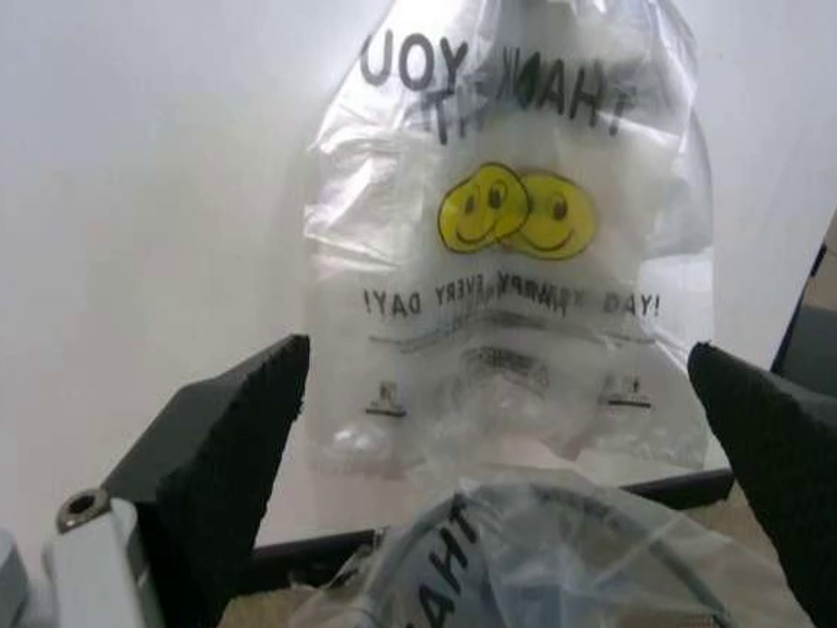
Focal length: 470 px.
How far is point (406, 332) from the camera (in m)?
0.398
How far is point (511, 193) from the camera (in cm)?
43.2
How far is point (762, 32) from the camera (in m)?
0.475
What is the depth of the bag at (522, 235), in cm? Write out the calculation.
Physical span ≈ 34.9 cm
Edge pixels: (307, 237), (710, 234)
Apparent span = √((710 − 307)² + (237 − 234)²) = 403 px
Distance from the camera = focal length × physical span ÷ apparent span = 470 × 34.9 ÷ 403 = 40.7 cm
